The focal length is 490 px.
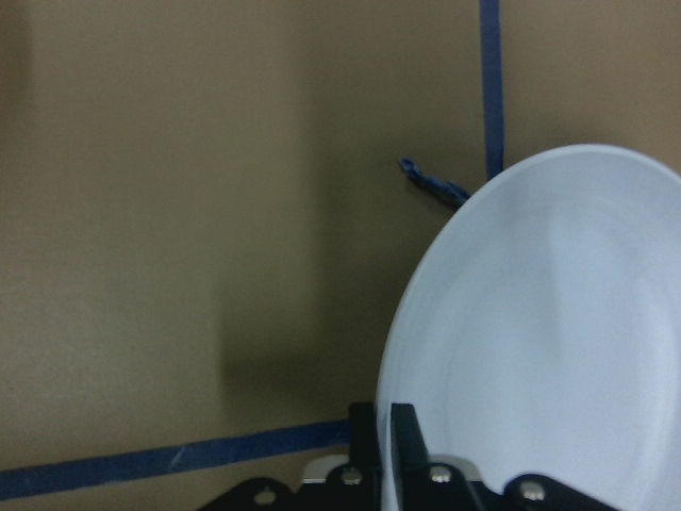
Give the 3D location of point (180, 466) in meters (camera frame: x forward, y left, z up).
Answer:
(0.181, 0.060, -0.077)

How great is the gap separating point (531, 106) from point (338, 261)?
11.3 centimetres

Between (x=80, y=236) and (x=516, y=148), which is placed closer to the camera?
(x=80, y=236)

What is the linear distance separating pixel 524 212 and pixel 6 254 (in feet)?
0.64

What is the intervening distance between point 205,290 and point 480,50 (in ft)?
0.50

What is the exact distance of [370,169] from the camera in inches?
7.88

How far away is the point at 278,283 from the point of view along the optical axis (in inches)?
7.49

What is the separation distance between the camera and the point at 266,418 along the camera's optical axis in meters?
0.19

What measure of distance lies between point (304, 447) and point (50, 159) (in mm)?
140

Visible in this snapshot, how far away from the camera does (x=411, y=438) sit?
0.440 feet

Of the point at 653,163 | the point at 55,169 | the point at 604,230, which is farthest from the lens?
the point at 604,230

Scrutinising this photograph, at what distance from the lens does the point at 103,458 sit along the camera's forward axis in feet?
0.57

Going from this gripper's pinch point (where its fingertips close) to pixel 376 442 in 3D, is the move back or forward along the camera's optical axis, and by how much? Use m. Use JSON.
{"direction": "back", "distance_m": 0.028}

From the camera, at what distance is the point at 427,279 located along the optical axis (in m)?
0.19

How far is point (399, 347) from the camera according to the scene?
0.627 ft

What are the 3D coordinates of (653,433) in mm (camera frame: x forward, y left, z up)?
(231, -146, -83)

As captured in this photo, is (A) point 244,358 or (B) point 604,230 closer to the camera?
(A) point 244,358

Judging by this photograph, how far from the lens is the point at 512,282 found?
0.698 ft

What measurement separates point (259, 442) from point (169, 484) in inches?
1.36

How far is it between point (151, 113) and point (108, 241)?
0.05 metres

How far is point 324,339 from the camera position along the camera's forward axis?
0.20 m

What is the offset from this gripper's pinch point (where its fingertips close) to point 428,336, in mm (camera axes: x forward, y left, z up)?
(40, -22, 25)

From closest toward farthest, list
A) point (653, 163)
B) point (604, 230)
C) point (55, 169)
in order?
point (55, 169) → point (653, 163) → point (604, 230)

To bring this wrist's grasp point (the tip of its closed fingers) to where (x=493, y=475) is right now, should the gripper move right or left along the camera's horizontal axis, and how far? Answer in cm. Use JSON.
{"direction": "right", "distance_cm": 5.2}

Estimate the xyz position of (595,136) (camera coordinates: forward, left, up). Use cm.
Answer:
(23.1, -11.8, 5.7)

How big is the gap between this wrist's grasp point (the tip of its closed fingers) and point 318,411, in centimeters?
4.1

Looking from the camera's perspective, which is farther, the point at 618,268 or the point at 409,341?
the point at 618,268
